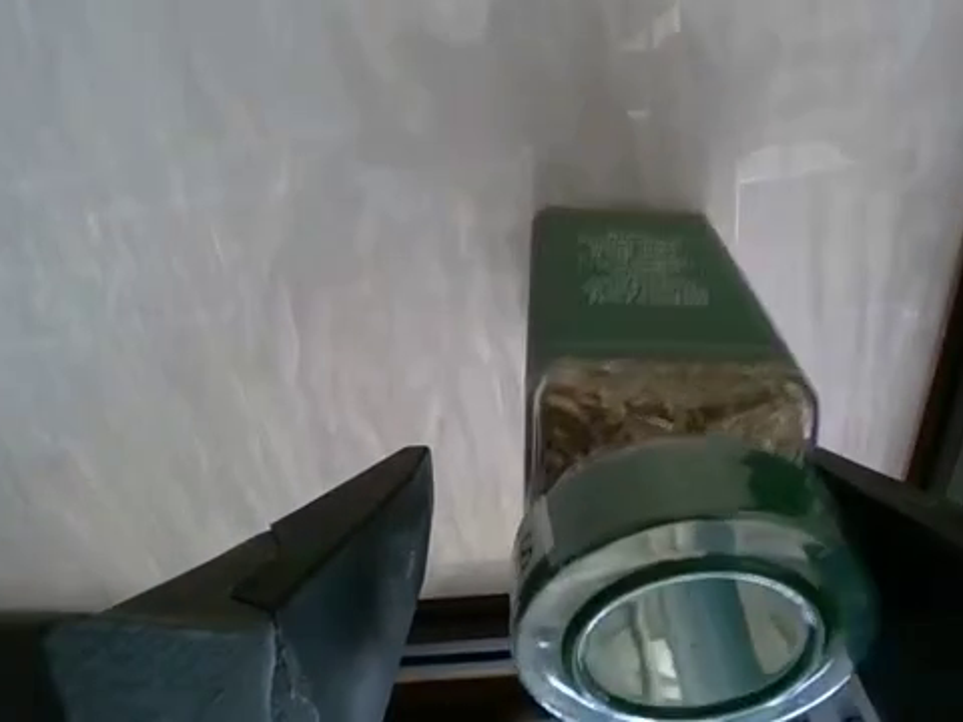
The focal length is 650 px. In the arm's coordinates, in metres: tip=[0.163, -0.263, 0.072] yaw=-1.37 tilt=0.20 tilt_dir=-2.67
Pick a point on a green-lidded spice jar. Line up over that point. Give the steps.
Green-lidded spice jar: at (695, 618)
Where the gripper would land: (610, 474)
Offset right in the picture: about 0.003 m
Offset up in the picture: about 0.014 m (as if seen from straight overhead; perspective puts the point's pixel below the landing spot)
Picture right, in the arm's axes = (cos(yaw), sin(yaw)) = (cos(-1.37), sin(-1.37)) = (0.199, -0.980)
Picture up, in the arm's axes = (-sin(yaw), cos(yaw)) = (0.980, 0.199)
Move = offset right * picture right + offset up * picture up = 0.003 * (0.199, -0.980) + 0.014 * (0.980, 0.199) = (0.014, 0.000) m
Target = tip + move = (0.163, -0.263) + (0.014, 0.000) = (0.177, -0.263) m
Distance to move = sqrt(0.014^2 + 0.000^2) = 0.014 m
Already lined up (within 0.02 m)? 0.014 < 0.02, so yes
